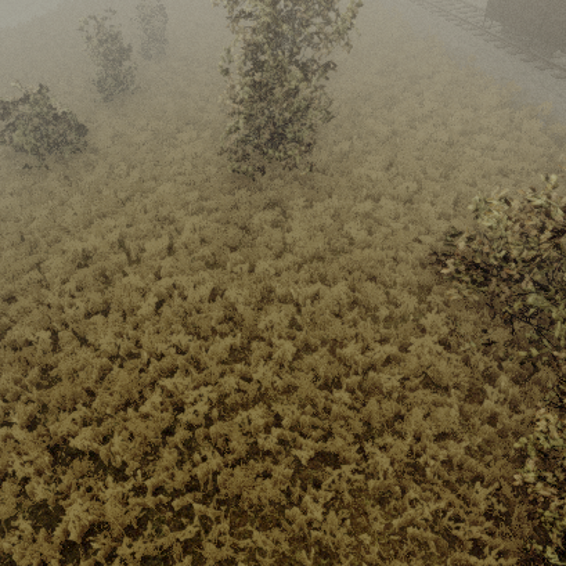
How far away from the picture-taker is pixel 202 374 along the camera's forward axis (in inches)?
345

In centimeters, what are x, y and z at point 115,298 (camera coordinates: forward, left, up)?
(1039, 414, -37)

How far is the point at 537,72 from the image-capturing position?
18477 millimetres

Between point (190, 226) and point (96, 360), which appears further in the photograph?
point (190, 226)

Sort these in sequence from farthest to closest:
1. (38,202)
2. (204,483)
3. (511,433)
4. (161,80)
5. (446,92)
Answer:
(161,80), (446,92), (38,202), (511,433), (204,483)

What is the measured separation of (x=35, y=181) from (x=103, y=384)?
411 inches

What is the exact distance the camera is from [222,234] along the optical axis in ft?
39.2

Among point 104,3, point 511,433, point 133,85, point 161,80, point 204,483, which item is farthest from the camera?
point 104,3

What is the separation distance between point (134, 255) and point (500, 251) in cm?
894

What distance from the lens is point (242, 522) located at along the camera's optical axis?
23.7ft

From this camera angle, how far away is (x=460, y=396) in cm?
872

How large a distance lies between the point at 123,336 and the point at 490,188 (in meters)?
10.8

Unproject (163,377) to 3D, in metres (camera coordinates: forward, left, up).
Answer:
(9.26, 2.59, -2.01)

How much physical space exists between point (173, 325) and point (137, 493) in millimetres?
3553

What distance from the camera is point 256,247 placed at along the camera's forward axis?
1202cm

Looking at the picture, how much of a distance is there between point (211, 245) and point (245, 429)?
5197 mm

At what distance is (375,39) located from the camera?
24.5 metres

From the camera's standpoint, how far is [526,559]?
22.8 feet

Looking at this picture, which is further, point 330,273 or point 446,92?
point 446,92

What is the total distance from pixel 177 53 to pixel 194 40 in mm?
1765

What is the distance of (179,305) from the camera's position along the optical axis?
34.7 ft

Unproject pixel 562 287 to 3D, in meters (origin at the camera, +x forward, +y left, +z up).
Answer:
(7.69, -4.30, -0.05)
